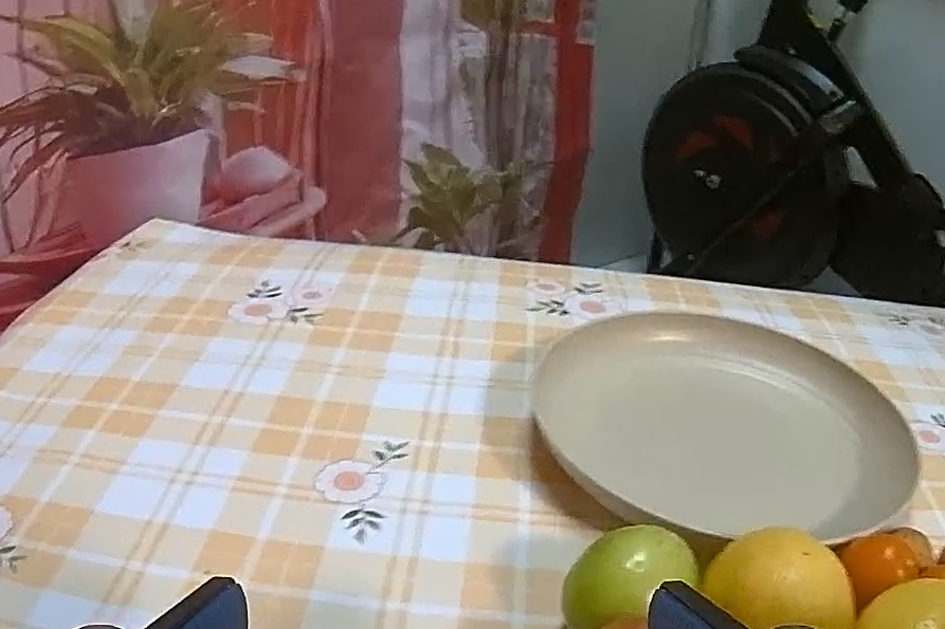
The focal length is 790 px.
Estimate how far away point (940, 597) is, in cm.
22.1
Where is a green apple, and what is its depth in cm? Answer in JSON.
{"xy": [616, 574], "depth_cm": 25.0}
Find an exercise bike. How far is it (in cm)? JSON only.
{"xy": [751, 192], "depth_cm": 137.3}
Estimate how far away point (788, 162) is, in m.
1.275
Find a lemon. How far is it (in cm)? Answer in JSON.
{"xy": [768, 578], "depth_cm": 23.4}
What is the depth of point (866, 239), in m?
1.254
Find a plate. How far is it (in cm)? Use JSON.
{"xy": [710, 426], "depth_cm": 38.5}
